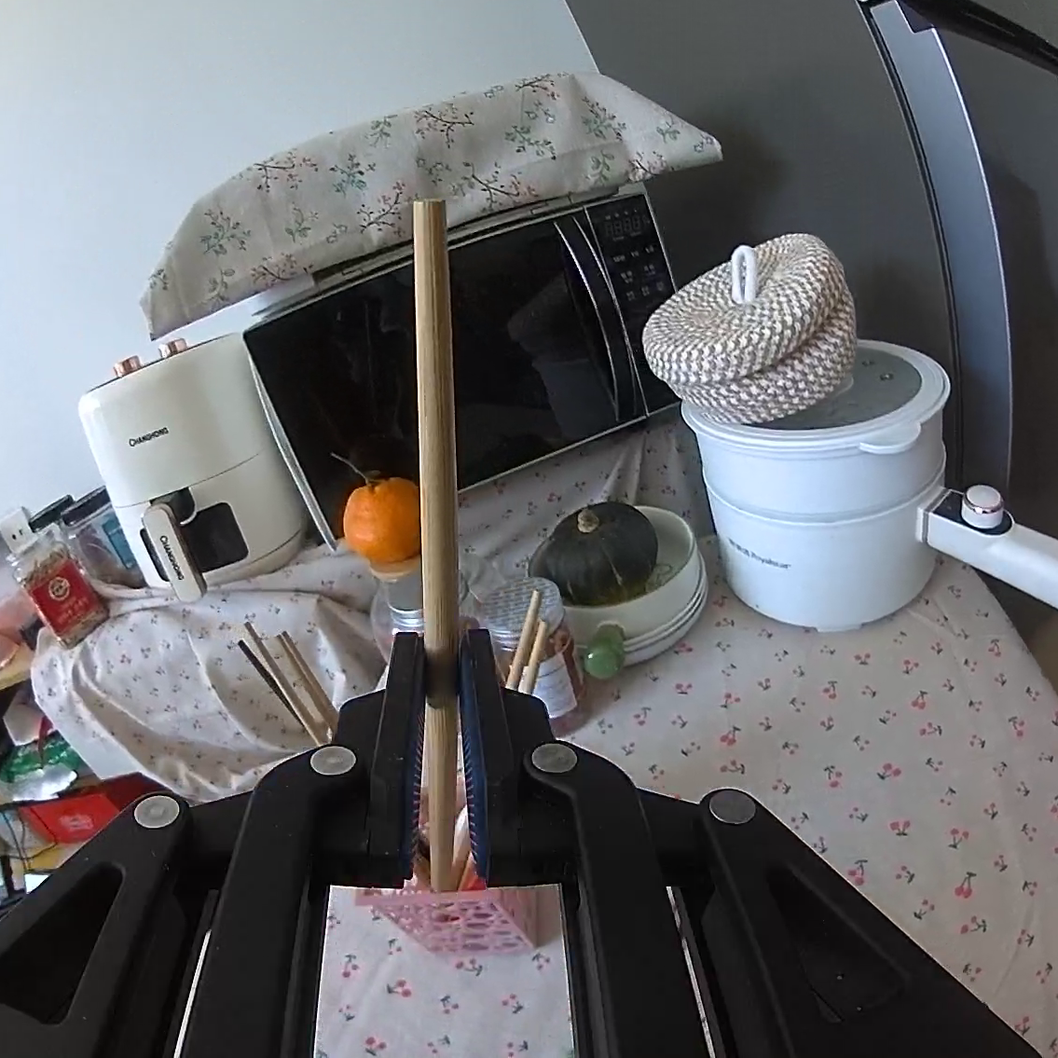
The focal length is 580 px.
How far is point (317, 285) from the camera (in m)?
0.512
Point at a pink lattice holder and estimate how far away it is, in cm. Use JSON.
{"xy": [479, 921], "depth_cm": 24.1}
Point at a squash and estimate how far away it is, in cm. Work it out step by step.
Position in the image: (381, 513)
Edges: (381, 478), (381, 564)
Span in the image = 564 − 478 = 86 px
Real span ≈ 7.2 cm
Depth = focal length × real span / span in the image = 580 × 7.2 / 86 = 48.6 cm
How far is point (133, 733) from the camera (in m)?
0.631
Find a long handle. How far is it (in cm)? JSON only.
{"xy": [438, 513], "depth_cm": 11.4}
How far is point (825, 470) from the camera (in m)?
0.317
